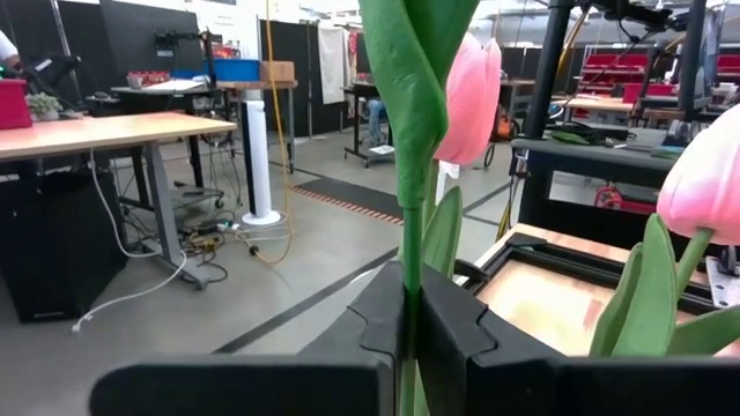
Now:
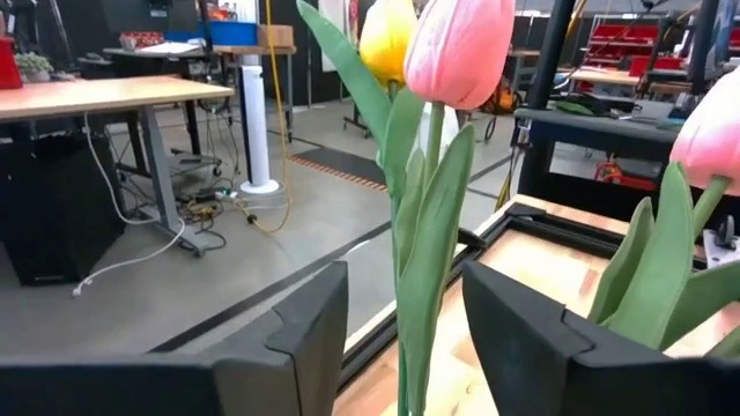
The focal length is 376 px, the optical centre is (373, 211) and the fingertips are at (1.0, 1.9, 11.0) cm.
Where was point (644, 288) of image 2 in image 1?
[633, 338]
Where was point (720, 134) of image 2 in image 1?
[700, 189]
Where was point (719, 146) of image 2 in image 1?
[700, 200]
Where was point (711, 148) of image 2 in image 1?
[692, 202]
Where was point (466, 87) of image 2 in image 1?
[458, 145]
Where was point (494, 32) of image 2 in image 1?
[481, 97]
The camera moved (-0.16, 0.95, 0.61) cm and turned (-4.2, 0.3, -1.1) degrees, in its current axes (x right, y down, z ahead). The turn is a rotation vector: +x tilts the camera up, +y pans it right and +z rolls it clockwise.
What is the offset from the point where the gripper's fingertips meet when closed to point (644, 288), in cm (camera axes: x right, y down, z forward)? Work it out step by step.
Same point in image 1: (633, 338)
Lens distortion: small
Corrected for the turn = (633, 338) rotated by (4.2, -0.3, 1.1) degrees = (622, 312)
Disparity in y = 312 - 288 = 24 px
Pixels from centre = 312 - 211 = 101 px
Depth = (focal length * move down - pixels from centre * move ahead) / disparity = (376 * 0.95 - 101 * 0.61) / 24 = (357.2 - 61.61) / 24 = 295.59 / 24 = 12.3 cm
Right of the camera: about 9.0 cm
Down from the camera: about 2.6 cm
Offset = (right, down, depth) - fingertips = (9.0, 2.6, 12.3) - (1.0, 1.9, 11.0) = (8.0, 0.7, 1.3) cm
Between the fingers? no
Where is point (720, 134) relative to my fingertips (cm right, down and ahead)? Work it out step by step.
Same point in image 1: (700, 189)
Lens distortion: small
Corrected for the turn = (700, 189) rotated by (4.2, -0.3, 1.1) degrees = (699, 168)
Disparity in y = 168 - 134 = 34 px
Pixels from centre = 168 - 211 = -43 px
Depth = (focal length * move down - pixels from centre * move ahead) / disparity = (376 * 0.95 - (-43) * 0.61) / 34 = (357.2 - (-26.23)) / 34 = 383.43 / 34 = 11.3 cm
Right of the camera: about 10.6 cm
Down from the camera: about -2.3 cm
Offset = (right, down, depth) - fingertips = (10.6, -2.3, 11.3) - (1.0, 1.9, 11.0) = (9.6, -4.2, 0.3) cm
Between the fingers? no
